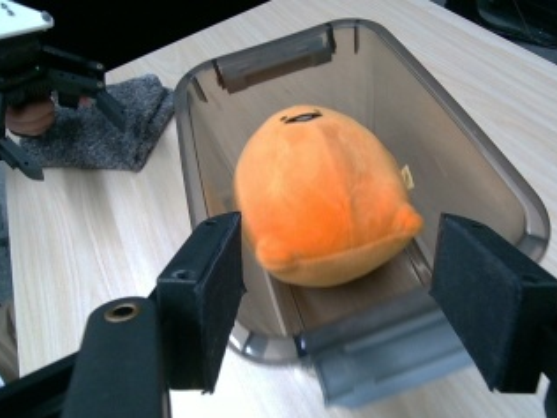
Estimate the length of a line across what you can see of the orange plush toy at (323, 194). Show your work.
Physical size ≈ 13.5 cm
Opposite edges: (294, 106), (352, 280)
Apparent size = √((352 − 294)² + (280 − 106)²) = 183 px
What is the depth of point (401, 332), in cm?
17.2
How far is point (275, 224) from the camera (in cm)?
23.5
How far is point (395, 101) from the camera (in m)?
0.286
